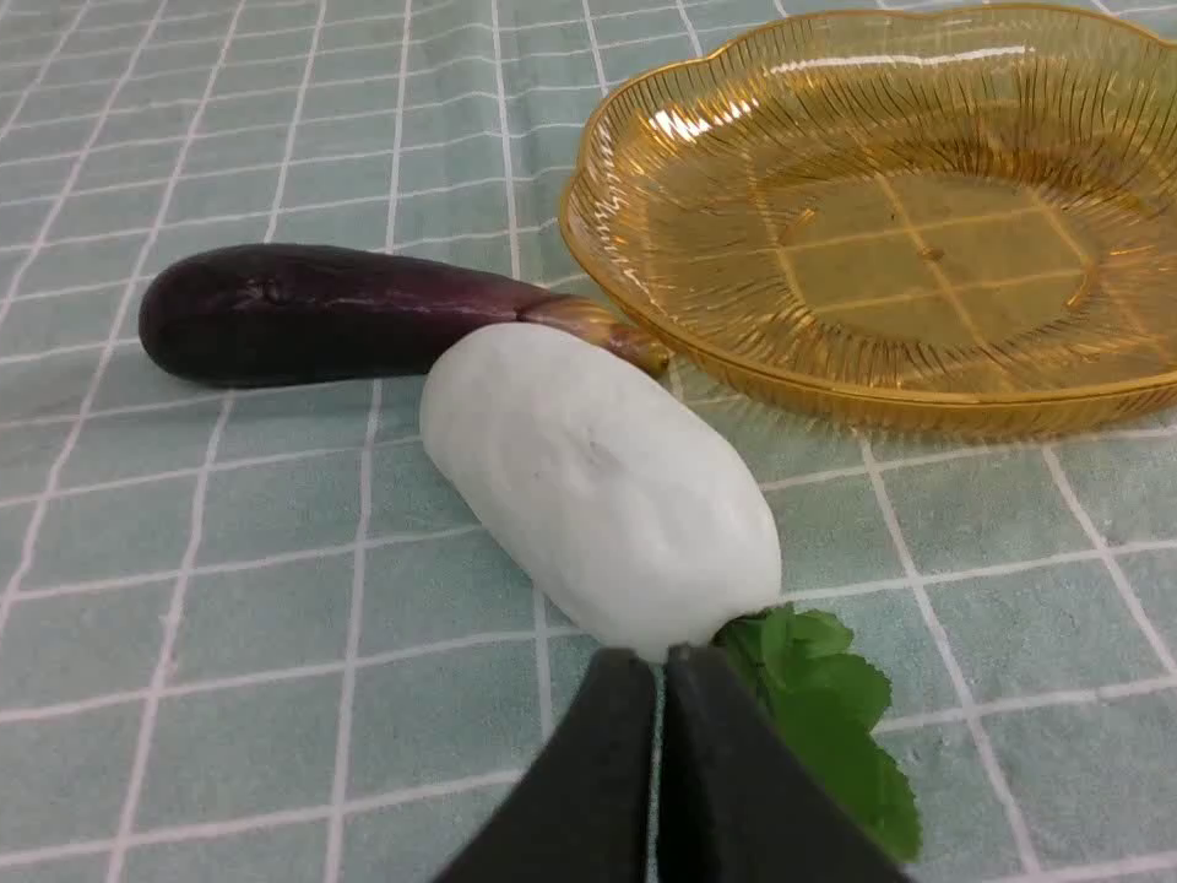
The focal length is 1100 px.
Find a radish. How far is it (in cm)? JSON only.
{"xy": [609, 488], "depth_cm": 24.6}
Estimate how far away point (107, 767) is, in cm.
26.0
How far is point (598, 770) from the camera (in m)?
0.088
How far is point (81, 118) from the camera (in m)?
0.532
